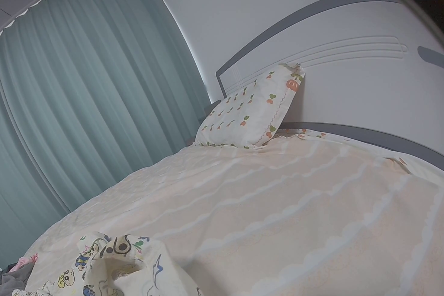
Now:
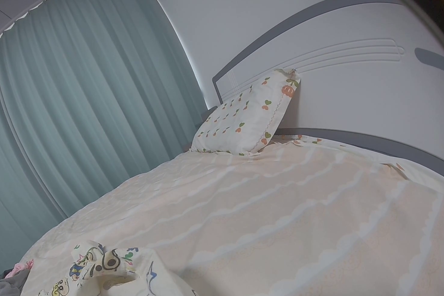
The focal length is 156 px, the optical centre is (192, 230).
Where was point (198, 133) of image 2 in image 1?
[202, 127]
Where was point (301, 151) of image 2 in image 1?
[306, 144]
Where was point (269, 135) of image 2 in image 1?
[274, 128]
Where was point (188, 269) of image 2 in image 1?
[197, 257]
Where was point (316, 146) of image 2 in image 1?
[320, 140]
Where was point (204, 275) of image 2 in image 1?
[214, 261]
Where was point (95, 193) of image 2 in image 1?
[98, 188]
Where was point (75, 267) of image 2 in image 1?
[81, 258]
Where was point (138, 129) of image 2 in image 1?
[141, 123]
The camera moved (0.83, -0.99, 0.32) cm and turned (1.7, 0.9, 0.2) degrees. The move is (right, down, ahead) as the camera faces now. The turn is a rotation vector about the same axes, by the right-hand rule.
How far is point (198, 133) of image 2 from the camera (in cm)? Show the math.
In image 1: (202, 127)
Lens distortion: too large to triangulate
Depth by eye ~ 86.0 cm
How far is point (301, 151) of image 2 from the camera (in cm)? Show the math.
In image 1: (306, 144)
Lens distortion: too large to triangulate
Depth by eye ~ 33.8 cm
